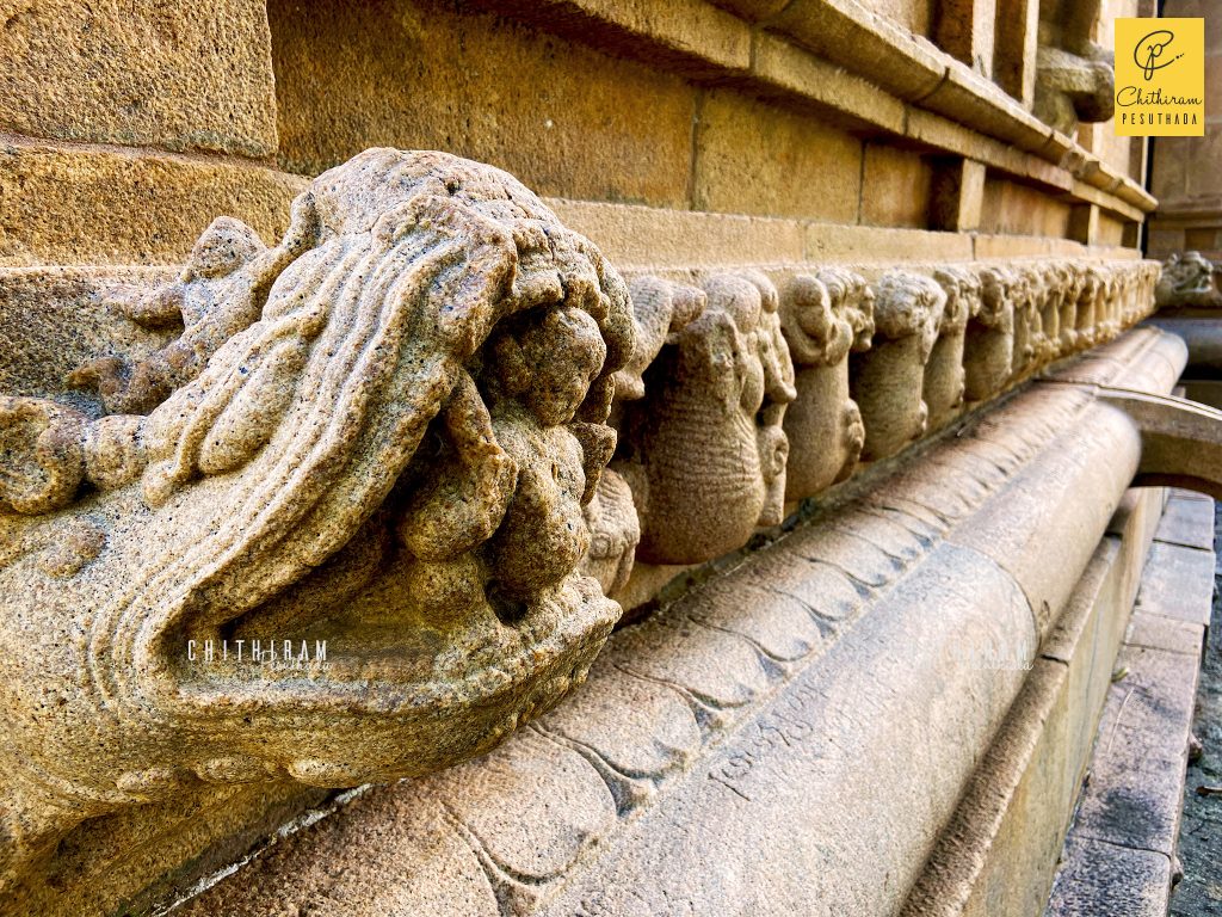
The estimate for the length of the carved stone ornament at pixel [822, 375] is 0.30 m.
